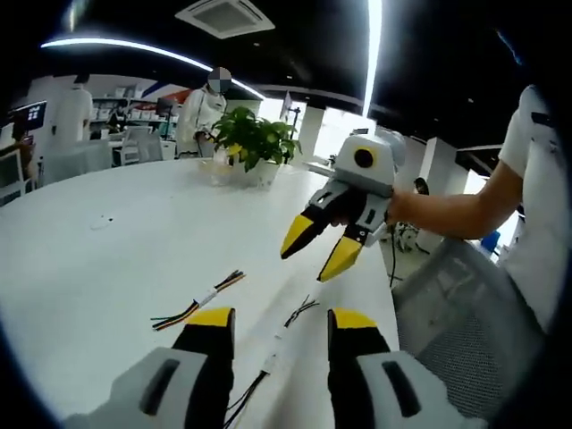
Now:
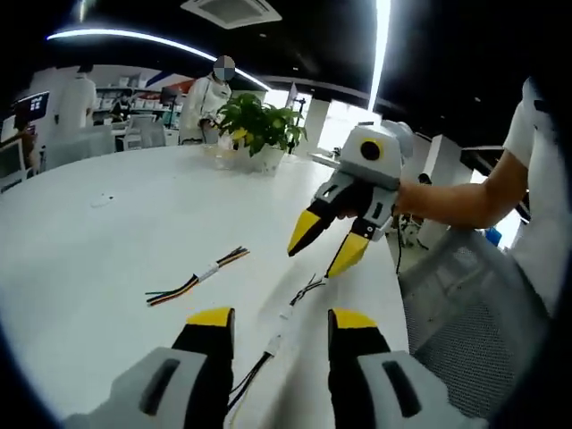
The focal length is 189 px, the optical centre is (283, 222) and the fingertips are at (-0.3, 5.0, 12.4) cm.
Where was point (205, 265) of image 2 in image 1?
[203, 291]
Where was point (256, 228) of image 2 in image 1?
[250, 245]
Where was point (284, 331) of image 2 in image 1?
[279, 351]
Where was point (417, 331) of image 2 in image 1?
[408, 344]
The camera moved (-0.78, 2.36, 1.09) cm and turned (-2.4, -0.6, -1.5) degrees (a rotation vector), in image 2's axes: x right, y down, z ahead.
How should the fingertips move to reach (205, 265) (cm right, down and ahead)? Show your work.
In image 1: (203, 291)
Lens distortion: too large to triangulate
Depth by eye ≈ 21.3 cm
Right of the camera ≈ -9.6 cm
Down from the camera ≈ 5.3 cm
Offset = (right, down, depth) − fingertips = (-9.6, 5.3, 21.3) − (-0.3, 5.0, 12.4) = (-9.3, 0.3, 8.9) cm
Between the fingers? no
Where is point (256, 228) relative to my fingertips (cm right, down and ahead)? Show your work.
In image 1: (250, 245)
Lens distortion: small
With the camera's turn undone = (250, 245) rotated by (2.4, 0.6, 1.5) degrees = (252, 236)
Shift in y = 236 − 228 = 8 px, too small to triangulate
Depth by eye ≈ 34.2 cm
Right of the camera = (x − centre x) × depth / focal length = (256 − 283) × 34.2 / 189 = -4.9 cm
Down from the camera = (y − centre y) × depth / focal length = (228 − 222) × 34.2 / 189 = 1.1 cm
Offset = (right, down, depth) − fingertips = (-4.9, 1.1, 34.2) − (-0.3, 5.0, 12.4) = (-4.6, -3.9, 21.8) cm
Between the fingers? no
